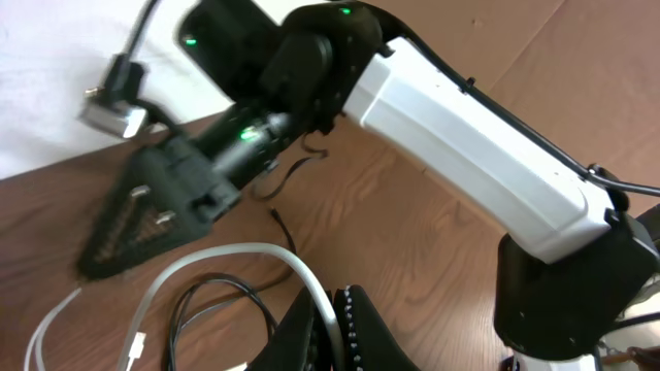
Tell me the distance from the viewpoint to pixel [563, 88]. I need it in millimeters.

About 682mm from the camera.

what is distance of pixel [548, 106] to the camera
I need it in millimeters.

Pixel [548, 106] sits about 708mm away.

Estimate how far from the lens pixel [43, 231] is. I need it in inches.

It's about 16in away.

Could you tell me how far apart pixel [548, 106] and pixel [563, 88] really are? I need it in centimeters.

Close to 4cm.

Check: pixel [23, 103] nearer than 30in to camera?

yes

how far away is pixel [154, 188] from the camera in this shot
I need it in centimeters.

20cm.

